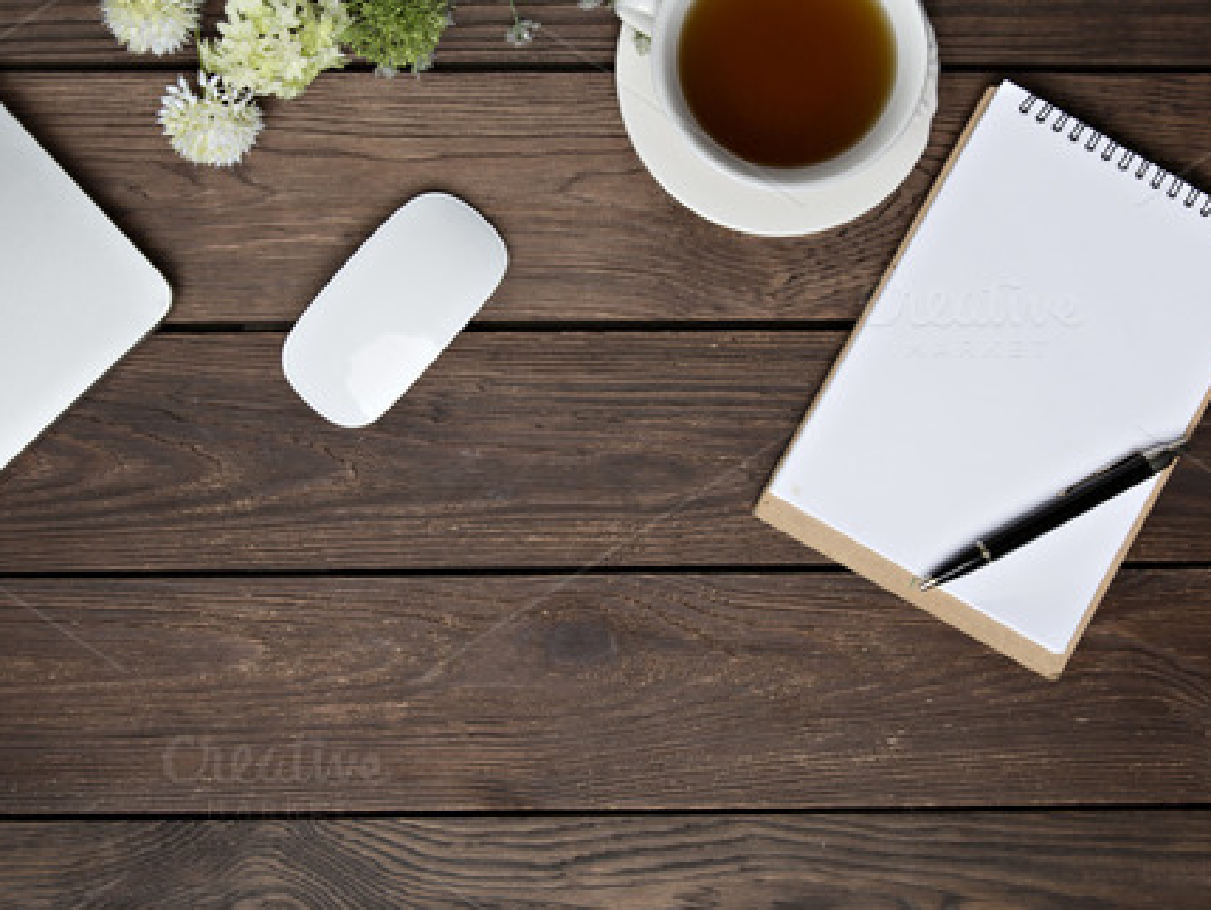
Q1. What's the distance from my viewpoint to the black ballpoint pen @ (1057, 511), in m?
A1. 0.658 m

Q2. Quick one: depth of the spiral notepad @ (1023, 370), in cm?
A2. 66.4 cm

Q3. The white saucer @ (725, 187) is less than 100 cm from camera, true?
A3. Yes

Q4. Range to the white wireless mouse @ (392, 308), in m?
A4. 0.645 m

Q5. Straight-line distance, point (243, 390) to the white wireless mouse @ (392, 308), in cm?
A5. 8.2 cm

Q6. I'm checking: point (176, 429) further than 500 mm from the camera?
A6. Yes

